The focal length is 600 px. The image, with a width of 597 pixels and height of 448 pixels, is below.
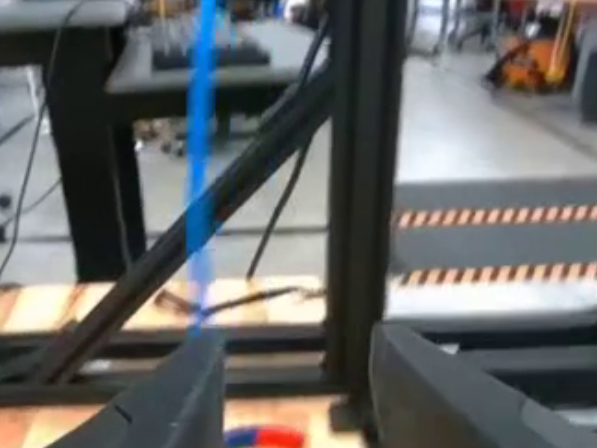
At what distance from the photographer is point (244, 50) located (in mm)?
774

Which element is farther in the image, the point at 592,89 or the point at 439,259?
the point at 592,89

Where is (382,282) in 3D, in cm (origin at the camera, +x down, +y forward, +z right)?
(3.9, 39.7, 5.4)

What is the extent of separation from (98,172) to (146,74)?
14.4 cm

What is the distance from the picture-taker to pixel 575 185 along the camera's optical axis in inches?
111.77

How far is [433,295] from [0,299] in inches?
60.14

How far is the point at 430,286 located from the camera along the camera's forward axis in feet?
6.399

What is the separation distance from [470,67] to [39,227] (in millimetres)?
4144

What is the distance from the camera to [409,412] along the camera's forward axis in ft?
0.288

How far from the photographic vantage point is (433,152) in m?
3.309

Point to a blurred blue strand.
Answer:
[203,133]

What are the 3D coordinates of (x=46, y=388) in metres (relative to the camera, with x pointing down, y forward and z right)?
(0.117, 0.406, -0.179)

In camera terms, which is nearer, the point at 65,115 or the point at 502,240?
the point at 65,115

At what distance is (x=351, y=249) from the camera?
38.4cm

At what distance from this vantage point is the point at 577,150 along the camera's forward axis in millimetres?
3374

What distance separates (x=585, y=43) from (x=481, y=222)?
2100 millimetres

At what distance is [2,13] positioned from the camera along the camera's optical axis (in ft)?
2.296

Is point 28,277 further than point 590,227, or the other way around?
point 590,227
